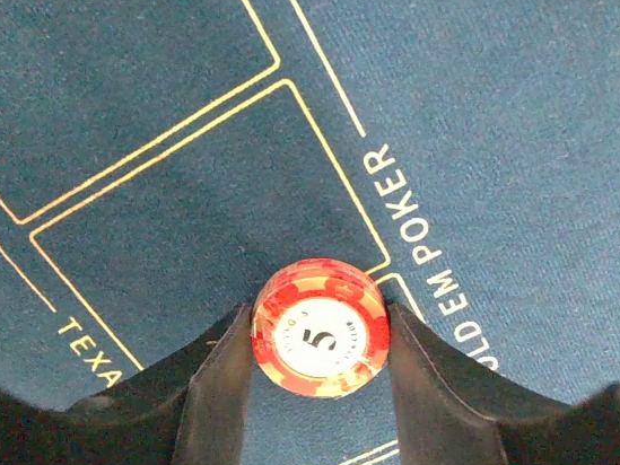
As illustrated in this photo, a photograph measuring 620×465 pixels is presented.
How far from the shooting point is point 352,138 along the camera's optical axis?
130 mm

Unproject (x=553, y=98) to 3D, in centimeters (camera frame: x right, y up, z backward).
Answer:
(6.3, 3.5, -12.4)

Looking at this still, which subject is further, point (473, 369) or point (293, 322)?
point (293, 322)

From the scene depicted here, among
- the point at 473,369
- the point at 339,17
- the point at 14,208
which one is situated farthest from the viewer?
the point at 14,208

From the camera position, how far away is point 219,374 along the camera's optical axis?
94 millimetres

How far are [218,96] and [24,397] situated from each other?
12.3 centimetres

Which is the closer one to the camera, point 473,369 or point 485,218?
point 473,369

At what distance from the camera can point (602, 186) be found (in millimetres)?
131

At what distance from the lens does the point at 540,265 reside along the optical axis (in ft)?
0.462

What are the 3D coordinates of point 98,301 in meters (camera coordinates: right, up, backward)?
(-0.065, -0.021, -0.151)

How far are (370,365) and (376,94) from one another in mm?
74

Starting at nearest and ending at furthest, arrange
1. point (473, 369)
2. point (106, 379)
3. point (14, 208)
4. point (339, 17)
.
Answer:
1. point (473, 369)
2. point (339, 17)
3. point (14, 208)
4. point (106, 379)

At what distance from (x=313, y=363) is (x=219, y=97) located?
7.6 centimetres

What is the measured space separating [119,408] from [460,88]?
106 millimetres

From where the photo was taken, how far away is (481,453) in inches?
2.24

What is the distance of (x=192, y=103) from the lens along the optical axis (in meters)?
0.128

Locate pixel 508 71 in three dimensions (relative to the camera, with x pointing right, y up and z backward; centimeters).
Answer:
(5.1, 4.1, -12.2)

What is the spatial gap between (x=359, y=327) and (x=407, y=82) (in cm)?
6.6

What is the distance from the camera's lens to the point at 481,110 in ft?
0.412

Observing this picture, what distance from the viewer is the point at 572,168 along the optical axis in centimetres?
13.0

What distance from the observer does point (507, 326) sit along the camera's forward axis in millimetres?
148

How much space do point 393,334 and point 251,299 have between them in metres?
0.045

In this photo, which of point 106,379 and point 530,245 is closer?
point 530,245
